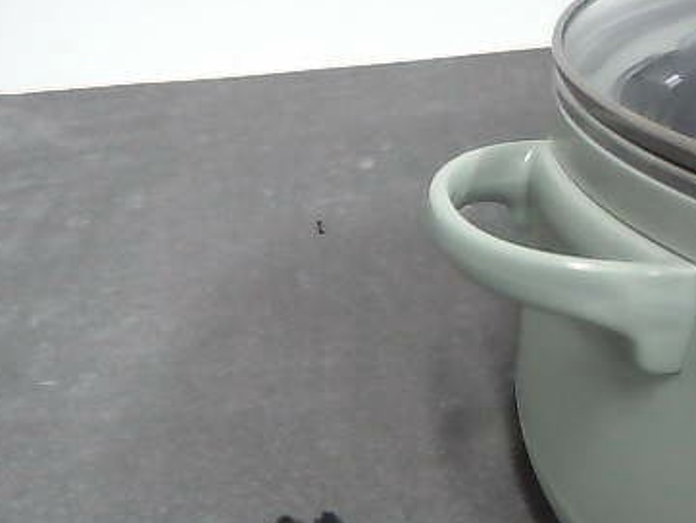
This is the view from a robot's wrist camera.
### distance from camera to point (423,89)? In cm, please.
Roughly 68.2 cm.

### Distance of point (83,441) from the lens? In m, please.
0.334 m, roughly.

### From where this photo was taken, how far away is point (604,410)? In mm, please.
210 mm.

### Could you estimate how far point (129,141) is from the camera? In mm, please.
Somewhere near 635 mm.

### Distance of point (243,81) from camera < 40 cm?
nope

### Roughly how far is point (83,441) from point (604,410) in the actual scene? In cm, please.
About 20.9 cm.

